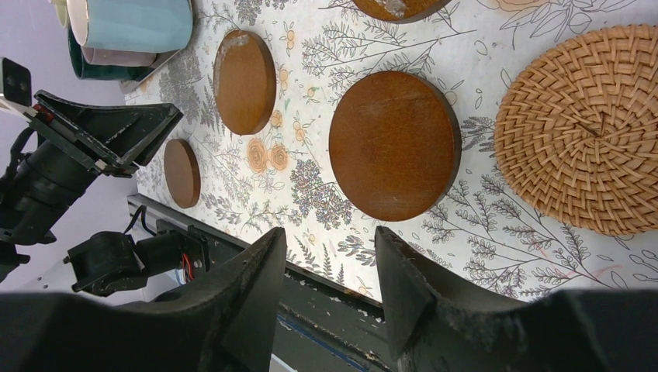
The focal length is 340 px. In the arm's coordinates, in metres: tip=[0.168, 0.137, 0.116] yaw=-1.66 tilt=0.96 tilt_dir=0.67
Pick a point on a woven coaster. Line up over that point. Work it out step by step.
Woven coaster: at (576, 120)
Spot straight below the gripper: (441, 190)
Error right in the image: about 0.067 m
Error up in the image: about 0.047 m
Image right, in the arm's axes = (cos(yaw), sin(yaw)) = (cos(-1.66), sin(-1.66)) = (-0.089, -0.996)
Image up, in the arm's axes = (-sin(yaw), cos(yaw)) = (0.996, -0.089)
Move = error right * image right + error up * image up = 0.067 * (-0.089, -0.996) + 0.047 * (0.996, -0.089) = (0.041, -0.071) m
New position = tip + move = (0.168, 0.137) + (0.041, -0.071) = (0.209, 0.066) m
Length of the move = sqrt(0.041^2 + (-0.071)^2) = 0.082 m
Lined up before moving (within 0.02 m)? 0.082 >= 0.02, so no
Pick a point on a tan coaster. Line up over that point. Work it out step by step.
Tan coaster: at (393, 142)
Spot straight below the gripper: (441, 190)
Error right in the image: about -0.038 m
Error up in the image: about 0.029 m
Image right, in the arm's axes = (cos(yaw), sin(yaw)) = (cos(-1.66), sin(-1.66)) = (-0.089, -0.996)
Image up, in the arm's axes = (-sin(yaw), cos(yaw)) = (0.996, -0.089)
Move = error right * image right + error up * image up = -0.038 * (-0.089, -0.996) + 0.029 * (0.996, -0.089) = (0.032, 0.035) m
New position = tip + move = (0.168, 0.137) + (0.032, 0.035) = (0.200, 0.172) m
Length of the move = sqrt(0.032^2 + 0.035^2) = 0.047 m
Lined up before moving (within 0.02 m)? 0.047 >= 0.02, so no
